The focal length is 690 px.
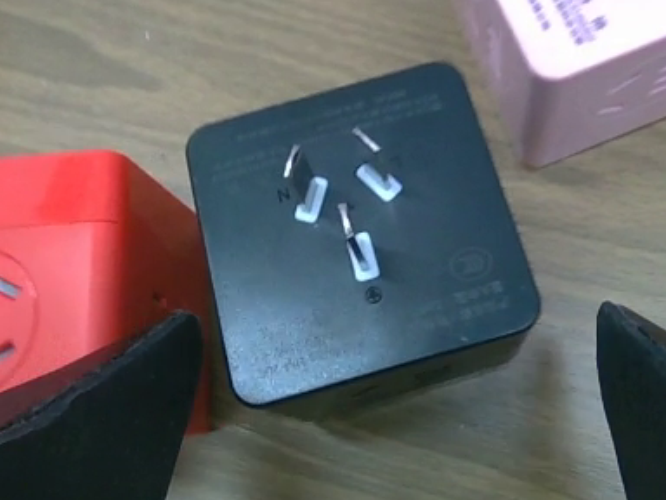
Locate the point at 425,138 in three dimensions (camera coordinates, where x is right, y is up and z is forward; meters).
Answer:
(0.019, 0.022, 0.135)

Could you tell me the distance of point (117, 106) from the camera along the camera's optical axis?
0.216 meters

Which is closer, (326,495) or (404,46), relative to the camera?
(326,495)

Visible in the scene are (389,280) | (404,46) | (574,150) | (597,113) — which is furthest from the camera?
(404,46)

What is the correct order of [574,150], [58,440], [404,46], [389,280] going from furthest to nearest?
[404,46], [574,150], [389,280], [58,440]

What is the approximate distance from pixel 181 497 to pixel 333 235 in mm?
93

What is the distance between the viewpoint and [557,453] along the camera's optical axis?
6.78 inches

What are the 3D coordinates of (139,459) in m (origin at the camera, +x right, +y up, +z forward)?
(-0.034, -0.037, 0.127)

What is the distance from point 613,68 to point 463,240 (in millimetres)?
53

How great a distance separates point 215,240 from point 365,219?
29 millimetres

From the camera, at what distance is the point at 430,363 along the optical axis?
0.423 ft

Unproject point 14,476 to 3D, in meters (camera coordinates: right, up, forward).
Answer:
(-0.040, -0.028, 0.092)

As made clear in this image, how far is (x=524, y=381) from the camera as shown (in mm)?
178

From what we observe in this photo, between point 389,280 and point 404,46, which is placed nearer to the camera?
point 389,280

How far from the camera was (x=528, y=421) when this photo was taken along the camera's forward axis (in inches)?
6.91

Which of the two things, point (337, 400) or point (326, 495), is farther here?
point (326, 495)

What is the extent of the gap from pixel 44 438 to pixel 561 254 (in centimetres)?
13.6

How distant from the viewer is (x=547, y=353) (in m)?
0.179

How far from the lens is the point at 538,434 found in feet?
0.572

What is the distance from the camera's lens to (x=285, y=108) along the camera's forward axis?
143mm

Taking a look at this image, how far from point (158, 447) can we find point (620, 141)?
14.5cm

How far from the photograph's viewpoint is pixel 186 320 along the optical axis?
153 millimetres

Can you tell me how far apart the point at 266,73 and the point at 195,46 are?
0.025 metres
